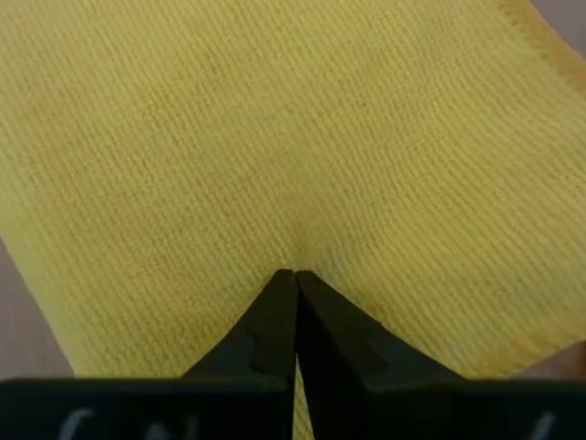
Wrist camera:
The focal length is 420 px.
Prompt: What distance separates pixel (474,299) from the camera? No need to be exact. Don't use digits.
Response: eleven centimetres

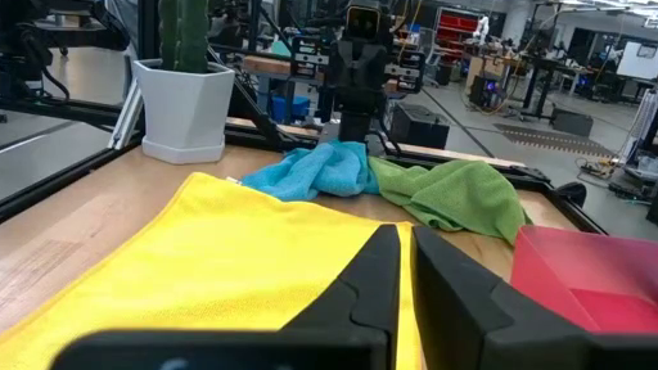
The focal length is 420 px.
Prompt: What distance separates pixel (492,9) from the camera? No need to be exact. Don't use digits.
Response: five hundred thirteen centimetres

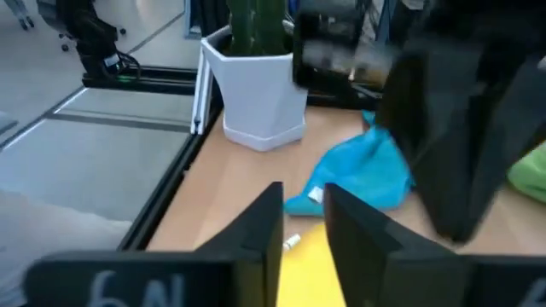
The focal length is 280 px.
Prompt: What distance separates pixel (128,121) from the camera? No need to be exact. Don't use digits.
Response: forty-five centimetres

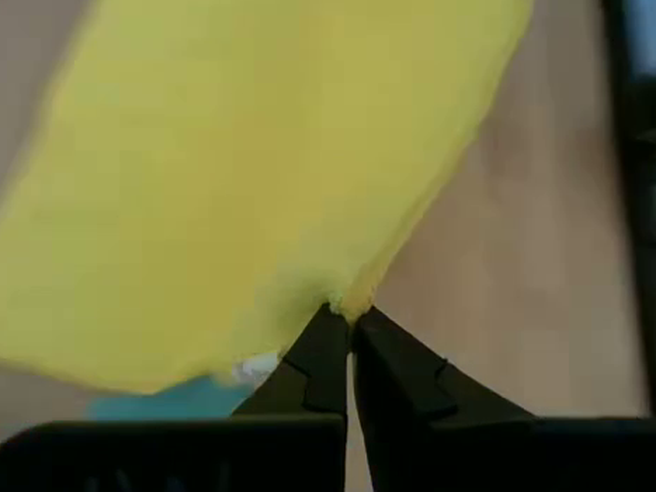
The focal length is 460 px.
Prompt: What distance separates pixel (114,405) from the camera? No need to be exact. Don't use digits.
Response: twenty-one centimetres

